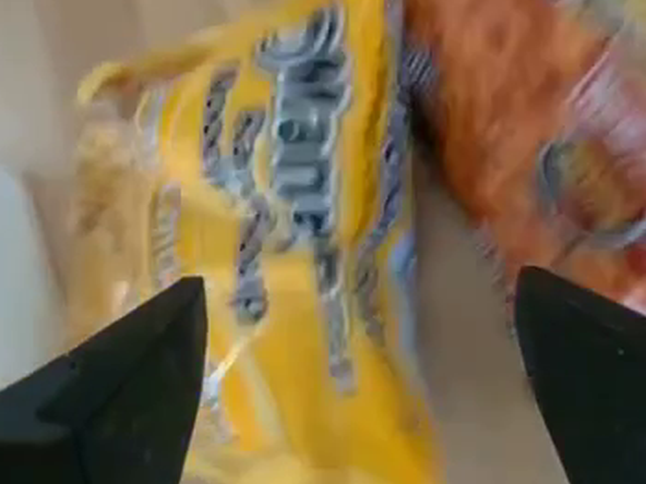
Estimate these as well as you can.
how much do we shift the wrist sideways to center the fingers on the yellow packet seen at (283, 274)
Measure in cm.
Left 1.4 cm.
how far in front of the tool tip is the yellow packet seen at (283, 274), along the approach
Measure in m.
0.024 m.
